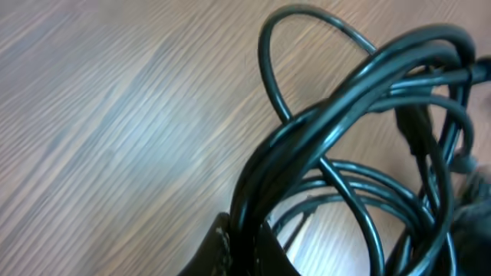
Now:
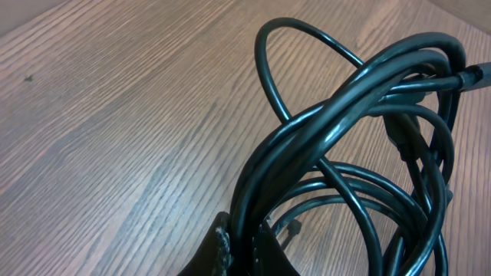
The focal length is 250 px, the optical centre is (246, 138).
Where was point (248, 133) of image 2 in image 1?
[250, 25]
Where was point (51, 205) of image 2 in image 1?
[72, 52]
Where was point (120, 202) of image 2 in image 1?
[133, 61]
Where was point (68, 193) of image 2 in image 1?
[87, 45]
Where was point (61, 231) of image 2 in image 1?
[82, 74]
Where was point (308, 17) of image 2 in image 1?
out of view
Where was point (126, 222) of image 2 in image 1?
[138, 78]
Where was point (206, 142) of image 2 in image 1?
[211, 25]
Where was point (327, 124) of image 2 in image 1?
on the gripper
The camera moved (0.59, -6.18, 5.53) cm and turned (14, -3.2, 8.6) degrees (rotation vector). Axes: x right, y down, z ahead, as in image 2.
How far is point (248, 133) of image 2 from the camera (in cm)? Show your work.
Match in image 1: (250, 25)
Lens distortion: small
With the camera's turn undone = (250, 25) rotated by (-14, 3.2, -8.6) degrees = (252, 92)
Shift in y = 92 - 133 = -41 px
Pixels from centre = 92 - 138 = -46 px
Depth = (focal length * move down - pixels from centre * move ahead) / shift = (250 * (-6.18) - (-46) * 5.53) / (-41) = (-1545 - (-254.38)) / (-41) = -1290.62 / (-41) = 31.5 cm
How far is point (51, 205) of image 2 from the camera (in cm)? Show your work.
Match in image 1: (72, 52)
Lens distortion: small
With the camera's turn undone = (72, 52) rotated by (-14, 3.2, -8.6) degrees = (92, 141)
Shift in y = 141 - 205 = -64 px
Pixels from centre = 141 - 138 = 3 px
Depth = (focal length * move down - pixels from centre * move ahead) / shift = (250 * (-6.18) - 3 * 5.53) / (-64) = (-1545 - 16.59) / (-64) = -1561.59 / (-64) = 24.4 cm
